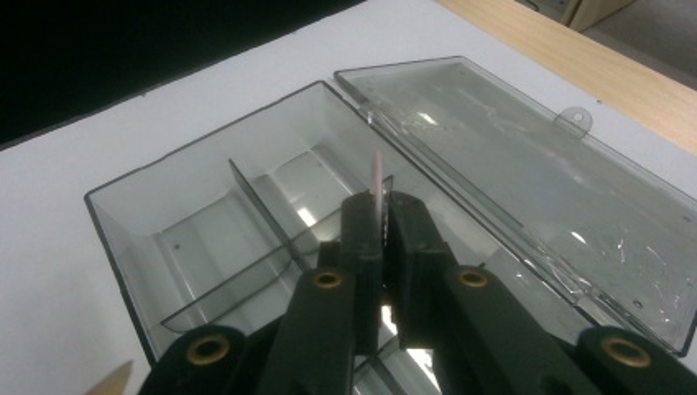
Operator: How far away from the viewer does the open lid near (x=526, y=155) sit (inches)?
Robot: 8.4
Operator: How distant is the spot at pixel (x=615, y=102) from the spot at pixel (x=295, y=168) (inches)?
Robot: 9.8
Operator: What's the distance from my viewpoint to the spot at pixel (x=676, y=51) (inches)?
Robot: 53.5
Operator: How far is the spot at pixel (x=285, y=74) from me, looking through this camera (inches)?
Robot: 10.4
